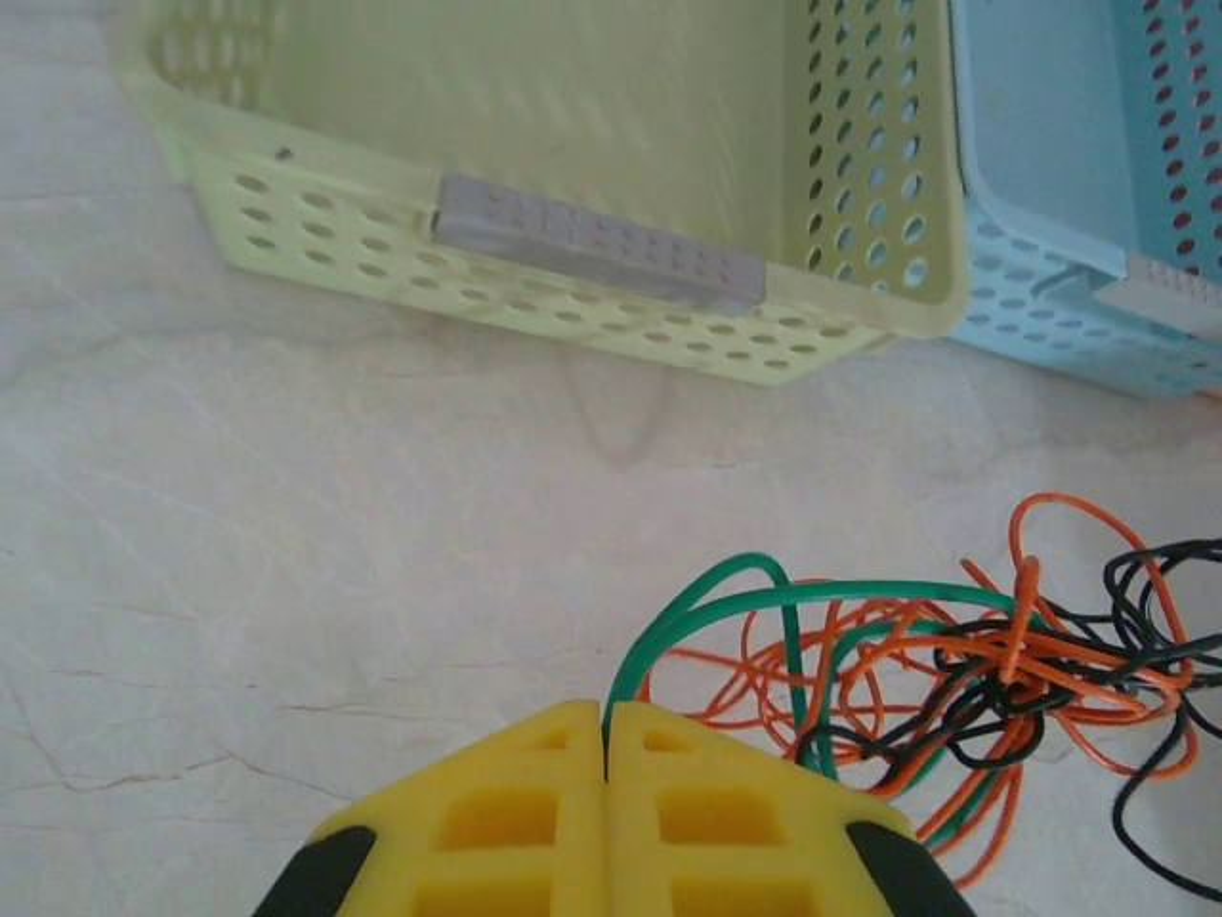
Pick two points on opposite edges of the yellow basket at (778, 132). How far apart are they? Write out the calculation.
Actual size ≈ 20.3 cm
Edges: (195, 191), (959, 191)
Size in pixels = 959 − 195 = 764 px
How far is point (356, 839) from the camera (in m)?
0.062
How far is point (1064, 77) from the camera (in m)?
0.384
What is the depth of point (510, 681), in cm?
22.0
